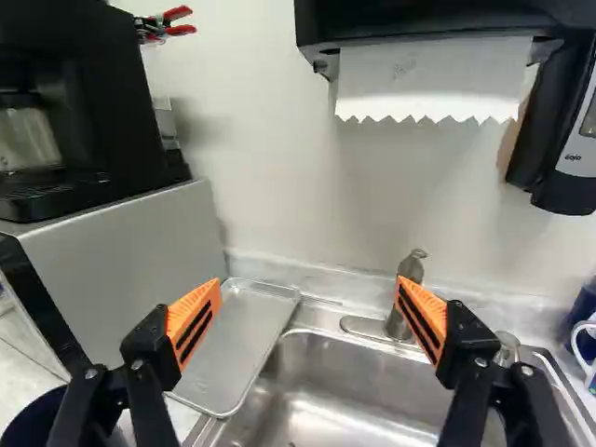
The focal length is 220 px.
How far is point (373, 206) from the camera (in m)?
0.51
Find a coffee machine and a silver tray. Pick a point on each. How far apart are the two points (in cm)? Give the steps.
Coffee machine: at (70, 121), depth ≈ 31.6 cm
Silver tray: at (244, 341), depth ≈ 49.4 cm
Gap across the image ≈ 45.6 cm
Depth gap = 49.4 − 31.6 = 17.8 cm
Distance = √(gap across the image² + depth gap²) = √(45.6² + 17.8²) = 49.0 cm
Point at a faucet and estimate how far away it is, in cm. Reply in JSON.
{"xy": [412, 267], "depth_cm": 42.3}
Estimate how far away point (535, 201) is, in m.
0.35
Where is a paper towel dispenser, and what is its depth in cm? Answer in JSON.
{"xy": [419, 20], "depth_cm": 21.1}
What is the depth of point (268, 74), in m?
0.46
